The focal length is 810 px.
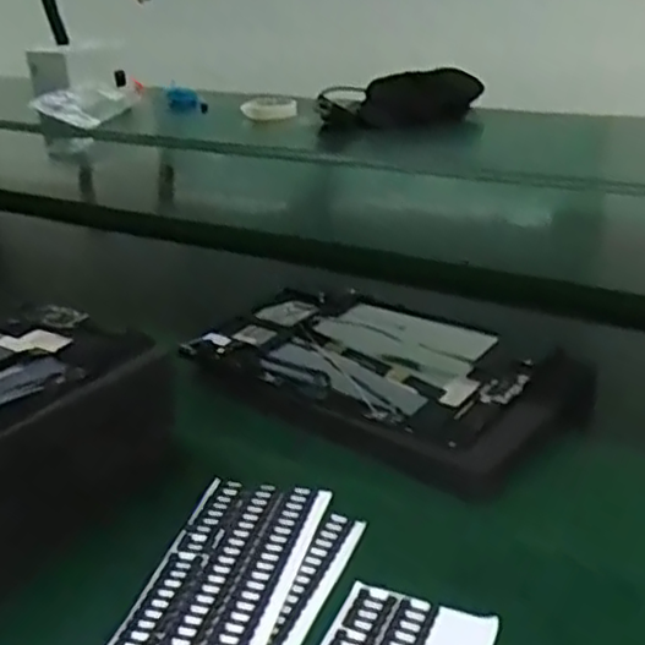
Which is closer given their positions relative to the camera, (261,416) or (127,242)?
(261,416)

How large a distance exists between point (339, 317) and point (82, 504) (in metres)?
0.284

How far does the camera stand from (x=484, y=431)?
0.486 m

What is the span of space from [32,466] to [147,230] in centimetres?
47.2

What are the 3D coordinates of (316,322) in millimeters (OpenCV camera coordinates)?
(-5, 0, 643)

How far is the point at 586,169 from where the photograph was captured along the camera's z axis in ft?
4.969

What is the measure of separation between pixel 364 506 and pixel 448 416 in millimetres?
89

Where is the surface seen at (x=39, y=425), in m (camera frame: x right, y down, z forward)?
(-0.137, 0.050, 0.394)

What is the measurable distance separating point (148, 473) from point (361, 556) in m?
0.134

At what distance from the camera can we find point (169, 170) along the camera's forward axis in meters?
1.845

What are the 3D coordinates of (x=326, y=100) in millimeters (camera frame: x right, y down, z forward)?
(7, -352, 1311)

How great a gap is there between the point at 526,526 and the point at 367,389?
14.7 cm

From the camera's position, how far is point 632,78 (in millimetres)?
2528

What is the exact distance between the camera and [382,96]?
1.338 metres

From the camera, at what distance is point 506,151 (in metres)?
1.461

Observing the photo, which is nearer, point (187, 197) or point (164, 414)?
point (164, 414)

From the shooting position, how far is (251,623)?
0.371 meters

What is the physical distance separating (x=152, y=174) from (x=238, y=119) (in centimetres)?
36.0

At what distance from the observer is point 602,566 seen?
0.410 m

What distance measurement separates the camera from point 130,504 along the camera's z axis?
453mm

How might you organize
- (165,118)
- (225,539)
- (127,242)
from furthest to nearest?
1. (127,242)
2. (165,118)
3. (225,539)

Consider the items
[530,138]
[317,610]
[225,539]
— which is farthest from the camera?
[530,138]

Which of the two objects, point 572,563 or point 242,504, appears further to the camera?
point 242,504
